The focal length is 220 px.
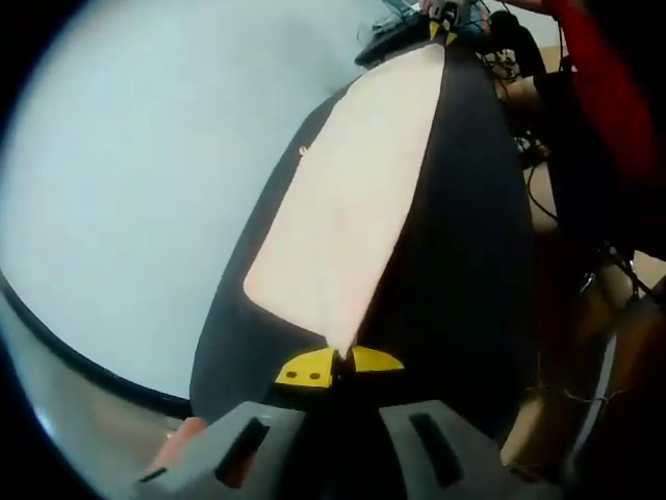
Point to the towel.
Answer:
(354, 199)

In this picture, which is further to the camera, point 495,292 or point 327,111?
point 327,111

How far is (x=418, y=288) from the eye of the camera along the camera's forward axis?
0.500ft

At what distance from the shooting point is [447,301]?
13.1 cm

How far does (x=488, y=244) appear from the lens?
0.124 m

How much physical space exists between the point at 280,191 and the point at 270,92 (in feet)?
1.809

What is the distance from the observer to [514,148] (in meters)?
0.128

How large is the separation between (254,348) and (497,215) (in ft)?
1.127

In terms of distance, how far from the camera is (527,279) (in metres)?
0.095

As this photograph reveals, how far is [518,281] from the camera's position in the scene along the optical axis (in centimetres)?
9.9

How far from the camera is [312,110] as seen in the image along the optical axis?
2.747ft

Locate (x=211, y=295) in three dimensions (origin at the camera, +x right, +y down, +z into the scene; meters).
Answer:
(-0.392, 0.135, 0.590)

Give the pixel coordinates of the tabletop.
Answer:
[135, 177]

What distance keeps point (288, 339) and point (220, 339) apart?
276mm

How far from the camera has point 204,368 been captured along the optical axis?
431 mm

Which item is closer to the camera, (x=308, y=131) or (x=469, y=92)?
(x=469, y=92)

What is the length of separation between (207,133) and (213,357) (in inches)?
26.39

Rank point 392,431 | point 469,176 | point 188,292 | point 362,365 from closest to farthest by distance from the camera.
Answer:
point 392,431 → point 362,365 → point 469,176 → point 188,292

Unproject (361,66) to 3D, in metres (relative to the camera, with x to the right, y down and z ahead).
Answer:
(0.152, -1.227, 1.071)
